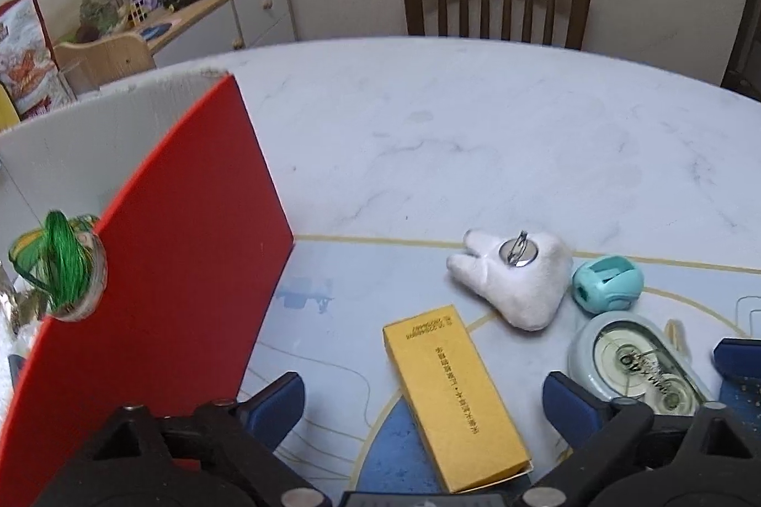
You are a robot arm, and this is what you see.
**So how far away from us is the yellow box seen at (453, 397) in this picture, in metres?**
About 0.142 m

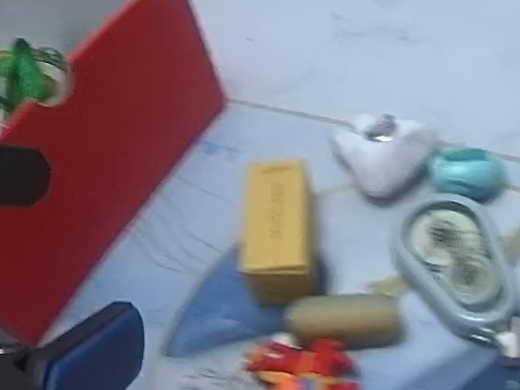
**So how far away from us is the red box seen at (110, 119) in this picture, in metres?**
About 0.348 m

